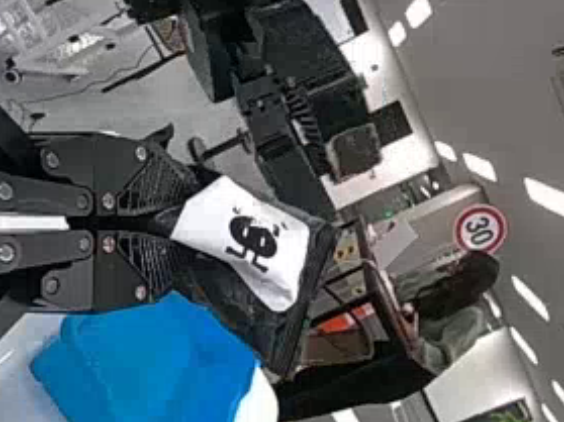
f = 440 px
i need the depth for the spot at (x=465, y=307)
In feet, please. A rough figure will do. Answer in JSON.
Answer: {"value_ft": 7}
Work out how much farther the spot at (x=354, y=27) lies from the camera than the spot at (x=379, y=378) does. In feet, please. A rough figure will do. Answer in JSON.
Answer: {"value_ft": 15}
How far does the spot at (x=528, y=132) sit from the spot at (x=379, y=378)? In feet, please. A rough figure will do. Answer in JSON.
Answer: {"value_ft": 9}
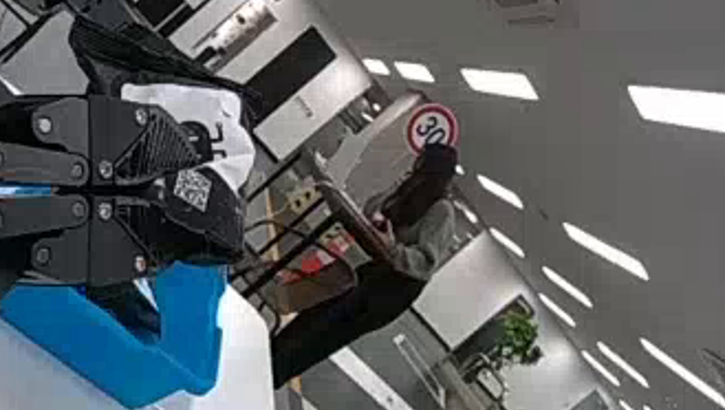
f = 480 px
i need the depth for the spot at (x=206, y=285)
In feet, please. A rough figure will do. Answer in JSON.
Answer: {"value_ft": 2}
How far does the spot at (x=206, y=285) sit from the spot at (x=644, y=142)? In feet, please. A rough figure will do. Answer in JSON.
Answer: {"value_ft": 11}
